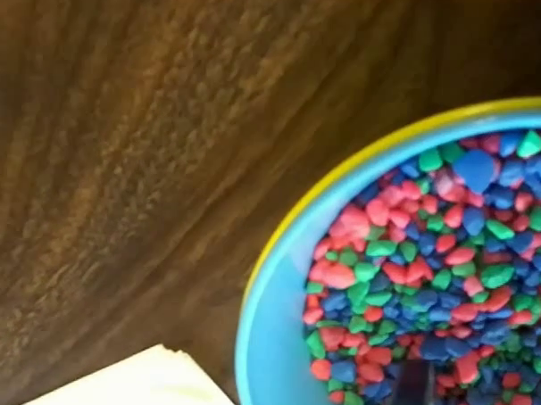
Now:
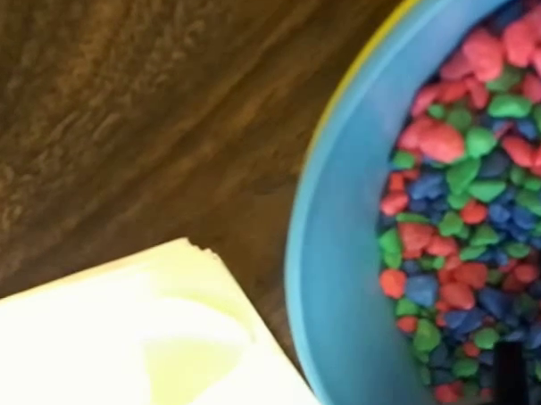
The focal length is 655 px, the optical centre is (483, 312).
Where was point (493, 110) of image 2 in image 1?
[369, 252]
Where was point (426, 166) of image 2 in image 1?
[331, 289]
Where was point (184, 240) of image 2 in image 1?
[160, 346]
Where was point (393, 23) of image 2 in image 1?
[286, 224]
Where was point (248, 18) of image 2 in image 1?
[192, 186]
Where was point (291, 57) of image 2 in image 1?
[228, 208]
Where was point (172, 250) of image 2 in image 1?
[151, 354]
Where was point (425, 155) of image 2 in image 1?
[328, 283]
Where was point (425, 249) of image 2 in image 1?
[341, 344]
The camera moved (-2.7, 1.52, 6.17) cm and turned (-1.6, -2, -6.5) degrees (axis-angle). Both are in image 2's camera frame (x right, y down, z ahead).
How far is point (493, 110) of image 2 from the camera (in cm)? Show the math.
In image 1: (369, 252)
Lens distortion: small
Without the rotation = (369, 252) rotated by (1.6, 2, 6.5) degrees = (401, 223)
Disparity in y = 223 - 110 = 113 px
Pixels from centre = 223 - 312 = -89 px
Depth = (focal length · move down - pixels from centre · move ahead) / disparity = (655 · 1.52 - (-89) · 6.17) / 113 = (995.6 - (-549.13)) / 113 = 1544.73 / 113 = 13.7 cm
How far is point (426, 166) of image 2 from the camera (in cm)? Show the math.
In image 1: (331, 289)
Lens distortion: small
Without the rotation = (331, 289) rotated by (1.6, 2, 6.5) degrees = (359, 255)
Disparity in y = 255 - 166 = 89 px
Pixels from centre = 255 - 312 = -57 px
Depth = (focal length · move down - pixels from centre · move ahead) / disparity = (655 · 1.52 - (-57) · 6.17) / 89 = (995.6 - (-351.69)) / 89 = 1347.29 / 89 = 15.1 cm
